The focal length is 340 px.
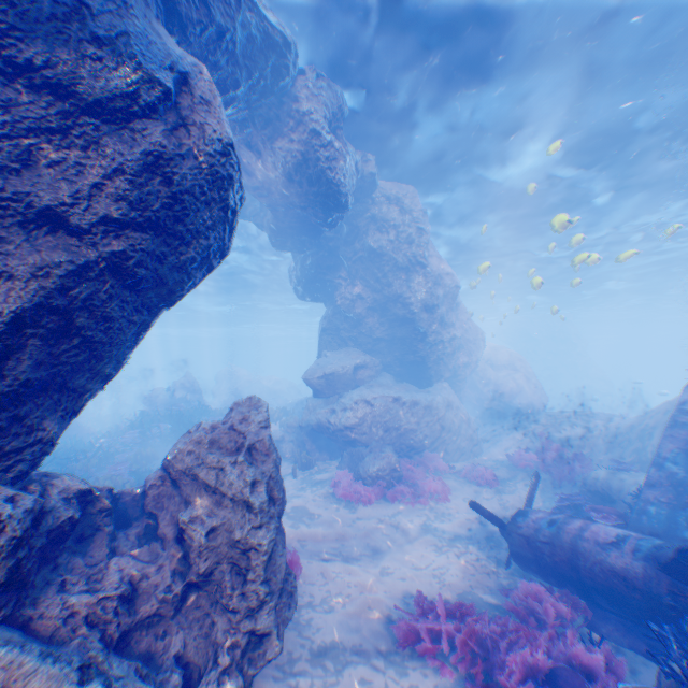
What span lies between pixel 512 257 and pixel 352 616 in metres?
25.2

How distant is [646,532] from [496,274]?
2527 centimetres

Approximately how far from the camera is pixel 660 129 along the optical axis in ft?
40.6

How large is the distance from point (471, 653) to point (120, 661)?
552cm

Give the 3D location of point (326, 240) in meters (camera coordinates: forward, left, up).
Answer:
(15.61, 0.80, 4.71)

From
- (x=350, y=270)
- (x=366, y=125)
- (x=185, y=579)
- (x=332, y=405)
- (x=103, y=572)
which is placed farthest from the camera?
(x=350, y=270)

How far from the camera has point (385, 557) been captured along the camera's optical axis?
347 inches

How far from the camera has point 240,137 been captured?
9961 mm

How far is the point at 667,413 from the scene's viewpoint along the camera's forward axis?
12.1 m

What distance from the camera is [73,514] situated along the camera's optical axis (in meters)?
4.36

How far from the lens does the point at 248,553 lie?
5.02 metres

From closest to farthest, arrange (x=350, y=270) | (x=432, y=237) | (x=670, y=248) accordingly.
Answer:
1. (x=350, y=270)
2. (x=432, y=237)
3. (x=670, y=248)

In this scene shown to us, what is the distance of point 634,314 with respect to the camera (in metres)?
48.9

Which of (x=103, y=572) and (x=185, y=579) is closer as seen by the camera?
(x=103, y=572)

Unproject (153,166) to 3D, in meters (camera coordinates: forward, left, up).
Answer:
(4.41, 2.45, 2.28)

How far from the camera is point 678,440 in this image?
852 cm

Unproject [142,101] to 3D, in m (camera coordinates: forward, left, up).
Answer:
(4.27, 2.50, 3.01)

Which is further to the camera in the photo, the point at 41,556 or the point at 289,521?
the point at 289,521

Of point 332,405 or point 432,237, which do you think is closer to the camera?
point 332,405

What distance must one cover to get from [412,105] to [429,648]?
46.1 feet

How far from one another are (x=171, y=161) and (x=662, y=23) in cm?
1245

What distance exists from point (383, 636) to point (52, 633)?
511 centimetres

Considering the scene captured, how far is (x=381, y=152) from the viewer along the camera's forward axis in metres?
13.5
